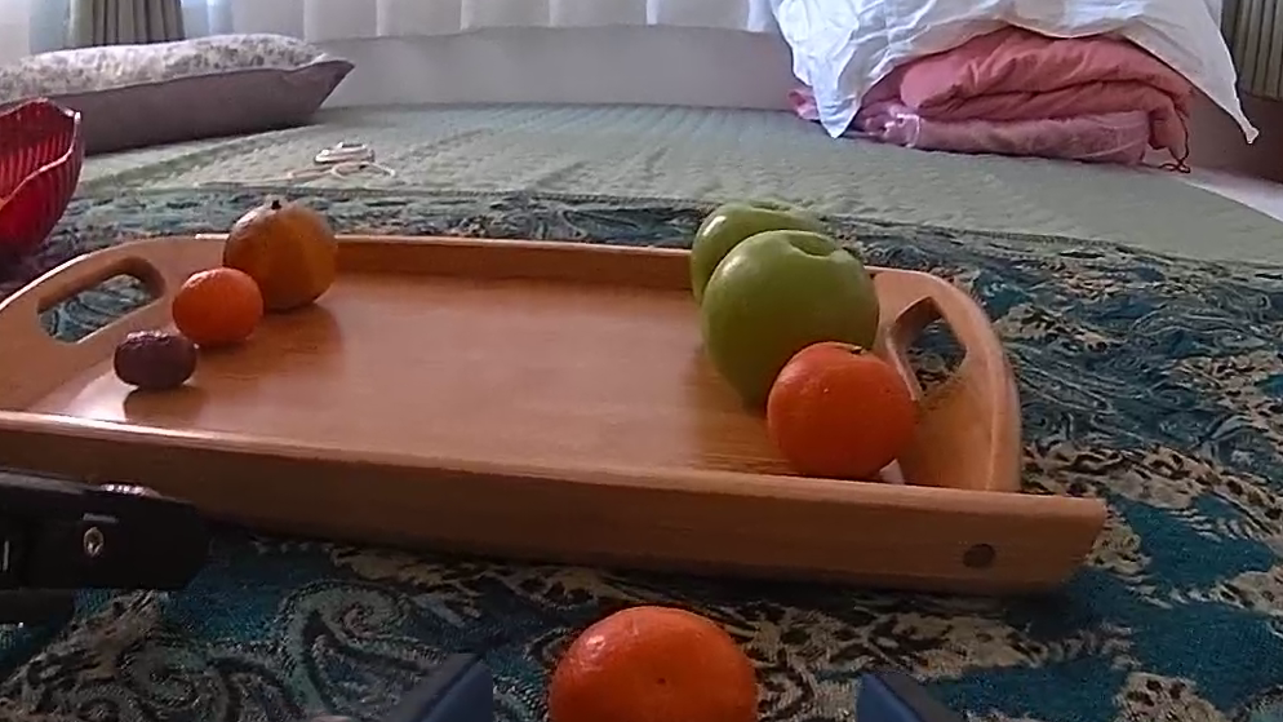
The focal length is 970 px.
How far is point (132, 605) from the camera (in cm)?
19.9
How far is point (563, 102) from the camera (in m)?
1.73
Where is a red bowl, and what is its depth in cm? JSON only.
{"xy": [26, 154], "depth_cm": 58.4}
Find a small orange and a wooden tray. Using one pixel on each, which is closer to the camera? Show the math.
Small orange: pixel (649, 701), depth ≈ 15.6 cm
Wooden tray: pixel (506, 398), depth ≈ 31.6 cm
Compare the depths: 15.6 < 31.6
Closer to the camera: small orange
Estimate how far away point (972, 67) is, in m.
1.27
